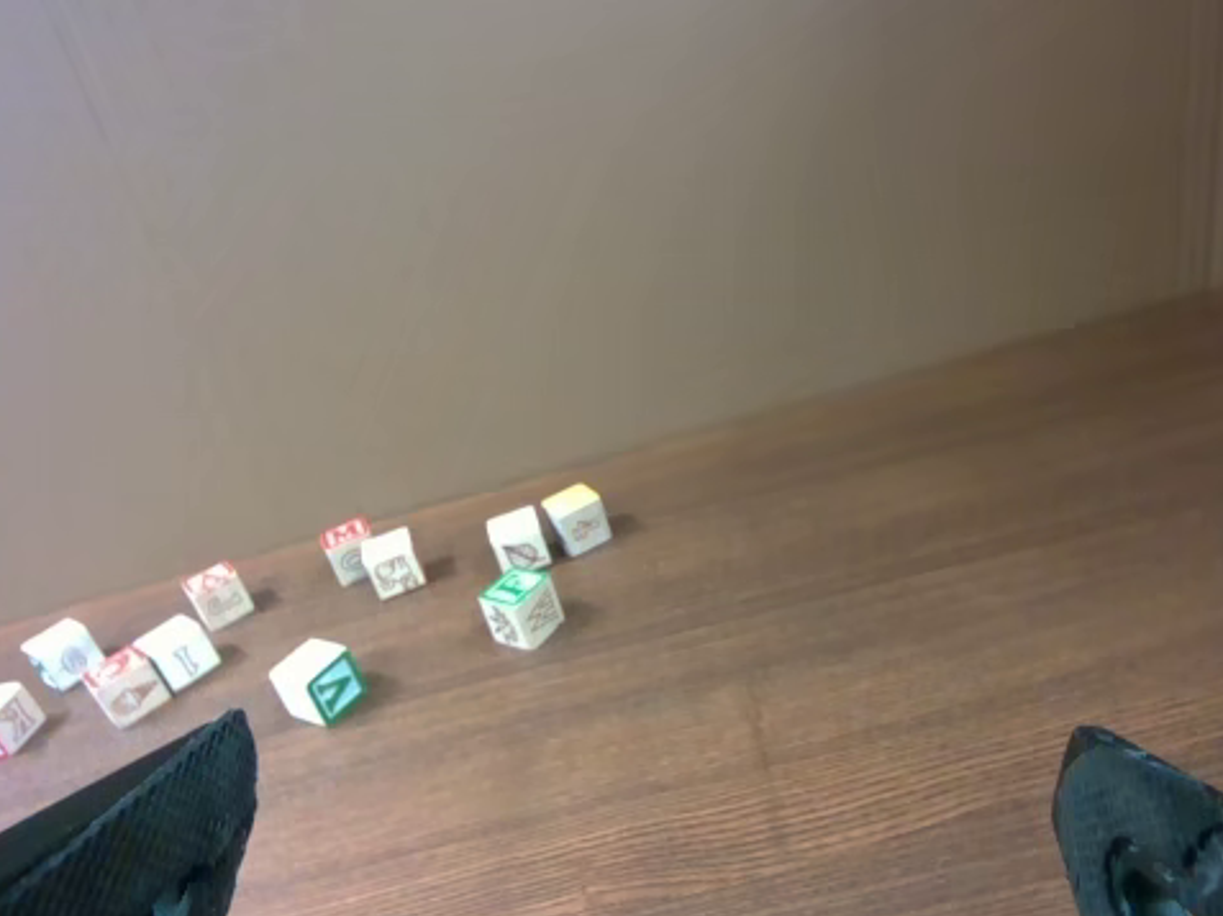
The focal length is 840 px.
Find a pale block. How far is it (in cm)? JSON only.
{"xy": [178, 645], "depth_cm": 48.1}
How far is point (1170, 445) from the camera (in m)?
0.465
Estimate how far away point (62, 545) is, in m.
0.614
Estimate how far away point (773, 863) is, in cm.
29.1
